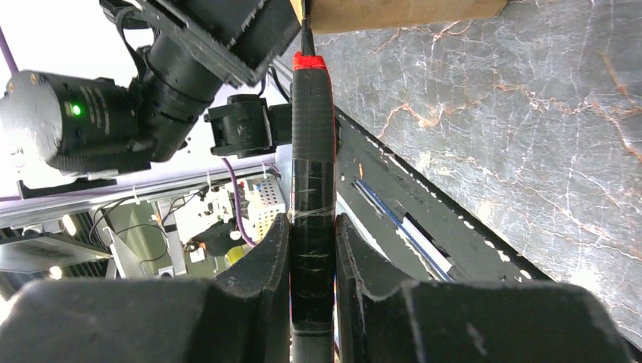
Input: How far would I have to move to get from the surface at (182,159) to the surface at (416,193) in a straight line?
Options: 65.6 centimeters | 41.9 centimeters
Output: 65.6 centimeters
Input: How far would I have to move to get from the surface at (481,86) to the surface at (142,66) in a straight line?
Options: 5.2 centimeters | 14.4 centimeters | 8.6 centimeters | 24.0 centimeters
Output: 24.0 centimeters
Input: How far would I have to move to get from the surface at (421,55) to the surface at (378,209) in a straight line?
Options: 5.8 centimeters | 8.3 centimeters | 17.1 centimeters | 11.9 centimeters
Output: 17.1 centimeters
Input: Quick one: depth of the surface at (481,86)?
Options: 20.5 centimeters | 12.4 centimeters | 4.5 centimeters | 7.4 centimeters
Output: 20.5 centimeters
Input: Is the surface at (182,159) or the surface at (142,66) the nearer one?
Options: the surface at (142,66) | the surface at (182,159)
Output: the surface at (142,66)
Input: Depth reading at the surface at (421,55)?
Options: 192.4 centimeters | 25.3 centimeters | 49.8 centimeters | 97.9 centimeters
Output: 25.3 centimeters
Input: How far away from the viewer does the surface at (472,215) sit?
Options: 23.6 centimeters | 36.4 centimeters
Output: 23.6 centimeters
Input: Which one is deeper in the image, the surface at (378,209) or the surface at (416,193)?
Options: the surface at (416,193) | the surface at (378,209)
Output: the surface at (378,209)
